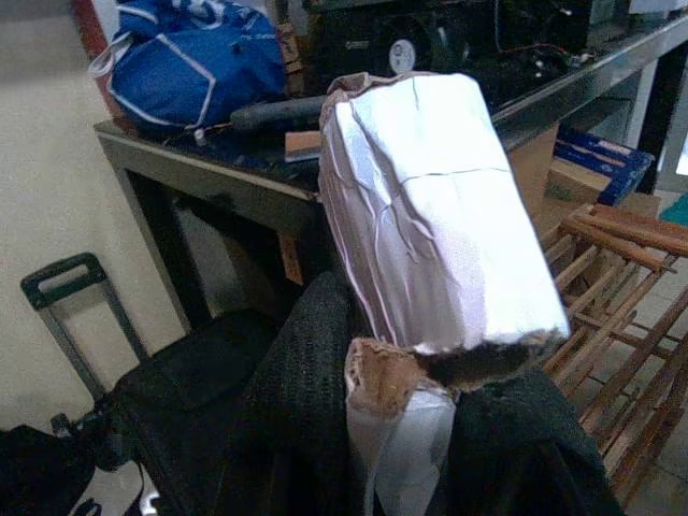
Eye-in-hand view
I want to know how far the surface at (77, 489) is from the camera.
34.6in.
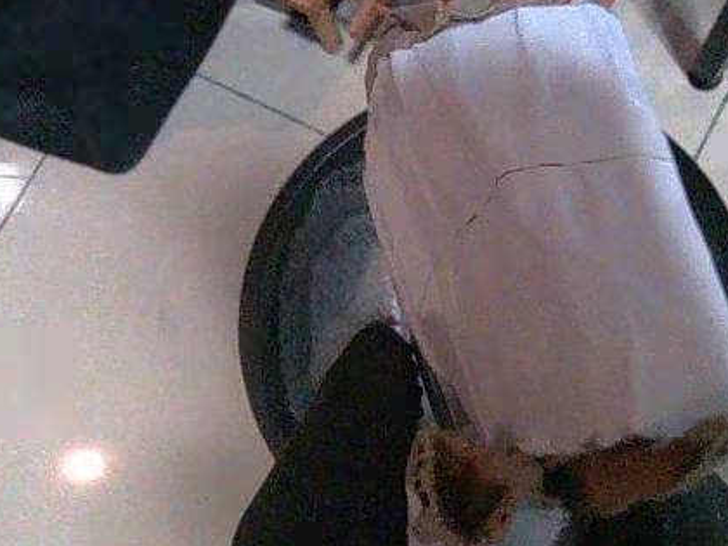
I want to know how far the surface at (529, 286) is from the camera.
2.4in.
